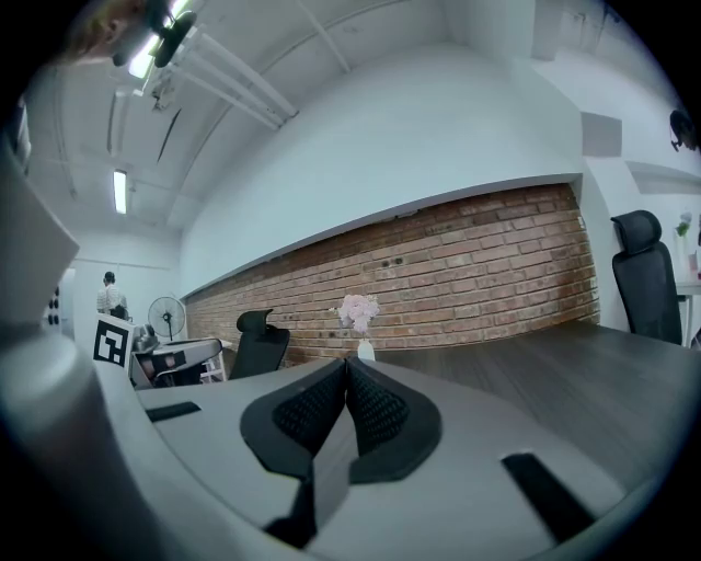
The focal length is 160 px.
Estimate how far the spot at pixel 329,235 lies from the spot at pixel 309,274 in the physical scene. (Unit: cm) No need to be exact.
Roughly 31 cm in a straight line.
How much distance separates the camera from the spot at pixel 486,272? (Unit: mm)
Roughly 626 mm.
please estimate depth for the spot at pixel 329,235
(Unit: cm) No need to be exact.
Approximately 94 cm.
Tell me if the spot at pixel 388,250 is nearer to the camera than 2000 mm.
yes
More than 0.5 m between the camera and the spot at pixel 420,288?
yes
